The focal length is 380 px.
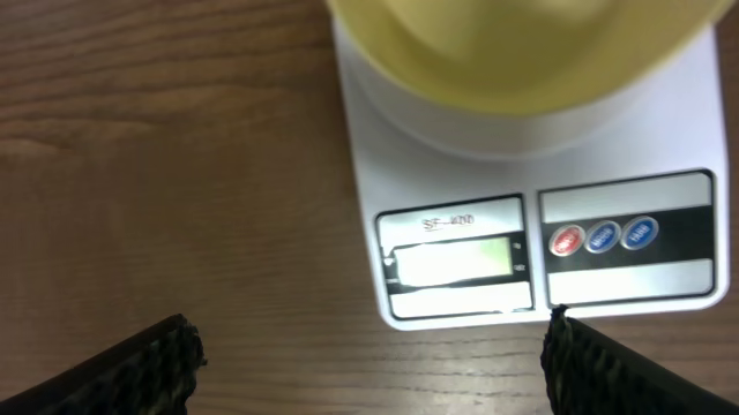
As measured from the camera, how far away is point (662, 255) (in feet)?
0.52

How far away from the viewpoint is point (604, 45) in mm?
127

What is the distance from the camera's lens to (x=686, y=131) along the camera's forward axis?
5.90 inches

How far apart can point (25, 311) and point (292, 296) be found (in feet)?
0.63

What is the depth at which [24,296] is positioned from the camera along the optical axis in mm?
249

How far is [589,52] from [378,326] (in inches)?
6.21

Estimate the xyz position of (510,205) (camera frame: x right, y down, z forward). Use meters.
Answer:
(0.061, -0.001, 0.166)

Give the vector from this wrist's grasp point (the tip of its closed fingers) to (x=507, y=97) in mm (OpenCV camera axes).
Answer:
(48, -73, 35)

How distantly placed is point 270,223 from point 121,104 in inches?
4.70

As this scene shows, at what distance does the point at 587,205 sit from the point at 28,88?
33.1 cm

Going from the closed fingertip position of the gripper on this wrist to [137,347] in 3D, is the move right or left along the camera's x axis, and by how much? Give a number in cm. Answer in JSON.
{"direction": "left", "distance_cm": 4.8}

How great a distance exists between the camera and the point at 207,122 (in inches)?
8.46

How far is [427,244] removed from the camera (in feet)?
0.58

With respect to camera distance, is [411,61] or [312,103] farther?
[312,103]

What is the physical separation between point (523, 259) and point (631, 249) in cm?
4.4

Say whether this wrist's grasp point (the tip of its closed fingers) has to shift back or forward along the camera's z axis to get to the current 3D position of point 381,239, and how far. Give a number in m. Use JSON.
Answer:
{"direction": "forward", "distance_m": 0.084}

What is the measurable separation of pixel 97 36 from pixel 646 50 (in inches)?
10.99

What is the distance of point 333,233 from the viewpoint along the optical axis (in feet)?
0.67

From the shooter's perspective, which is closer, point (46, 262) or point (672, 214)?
point (672, 214)

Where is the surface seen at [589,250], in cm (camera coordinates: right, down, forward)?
(9.5, 1.8, 16.4)

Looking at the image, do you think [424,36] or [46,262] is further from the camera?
[46,262]

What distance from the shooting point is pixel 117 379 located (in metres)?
0.07

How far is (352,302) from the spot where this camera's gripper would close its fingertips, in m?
0.11

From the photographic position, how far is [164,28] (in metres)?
0.22

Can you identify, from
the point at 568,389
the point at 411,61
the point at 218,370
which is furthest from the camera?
the point at 218,370

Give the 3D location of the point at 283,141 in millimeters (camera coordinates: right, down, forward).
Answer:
(-49, -37, 207)

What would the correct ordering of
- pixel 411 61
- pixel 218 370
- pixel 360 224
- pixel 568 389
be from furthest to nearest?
pixel 218 370 → pixel 360 224 → pixel 411 61 → pixel 568 389
